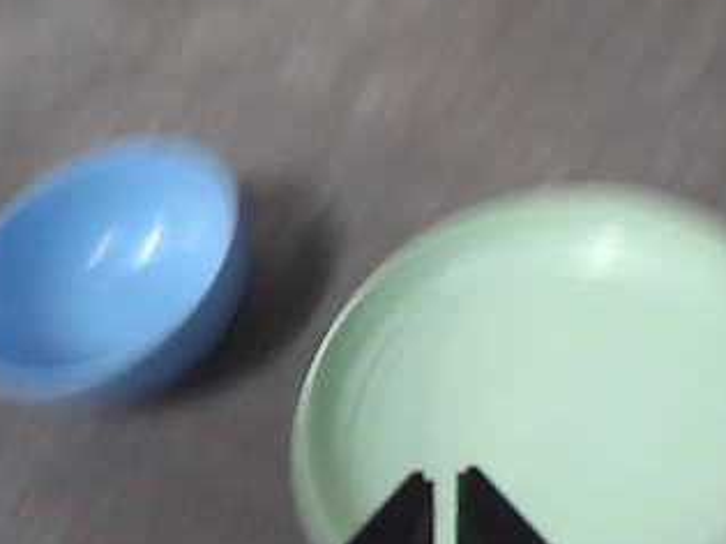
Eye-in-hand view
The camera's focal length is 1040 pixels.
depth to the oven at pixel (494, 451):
not in frame
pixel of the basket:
not in view
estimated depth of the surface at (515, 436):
40.6 centimetres
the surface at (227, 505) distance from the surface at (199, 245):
13.5 centimetres
